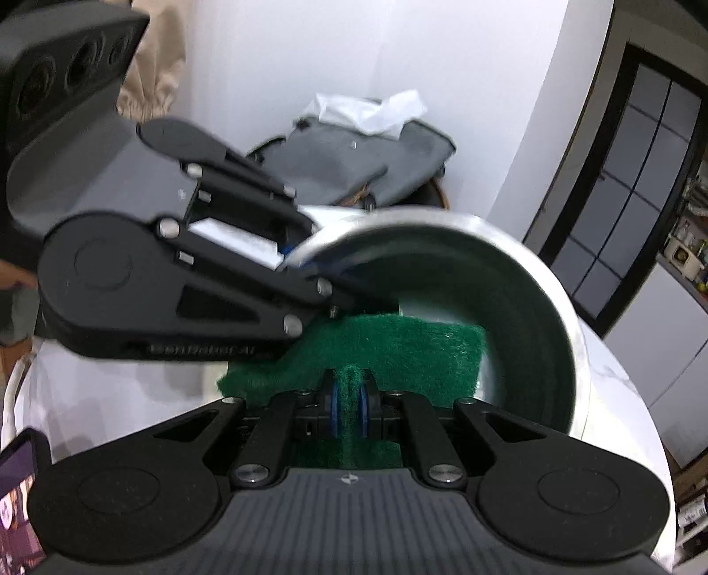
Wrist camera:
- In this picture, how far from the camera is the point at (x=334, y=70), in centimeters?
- 66.0 cm
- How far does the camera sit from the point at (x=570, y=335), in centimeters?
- 11.2 cm
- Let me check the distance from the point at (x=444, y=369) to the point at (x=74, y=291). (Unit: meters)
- 0.126 m
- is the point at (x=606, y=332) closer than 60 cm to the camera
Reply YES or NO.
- NO
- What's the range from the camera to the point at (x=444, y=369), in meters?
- 0.119 m
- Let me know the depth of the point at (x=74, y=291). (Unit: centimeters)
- 6.5 cm
